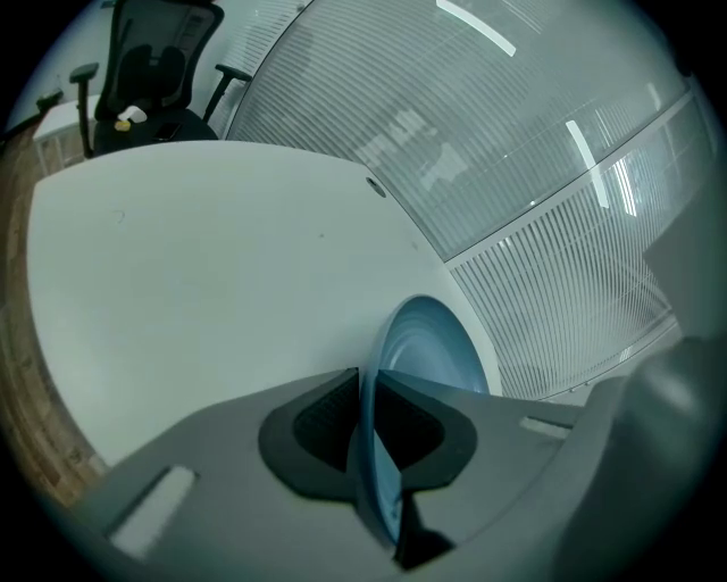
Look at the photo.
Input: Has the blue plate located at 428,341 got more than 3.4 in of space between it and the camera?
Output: Yep.
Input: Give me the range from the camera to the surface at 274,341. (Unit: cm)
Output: Somewhere near 9.1 cm.
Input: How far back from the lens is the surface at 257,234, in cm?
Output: 11.2 cm.
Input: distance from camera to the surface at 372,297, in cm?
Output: Looks like 17.4 cm.
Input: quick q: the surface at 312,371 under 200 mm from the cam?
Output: Yep.
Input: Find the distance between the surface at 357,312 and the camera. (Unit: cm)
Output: I'd say 15.0 cm.
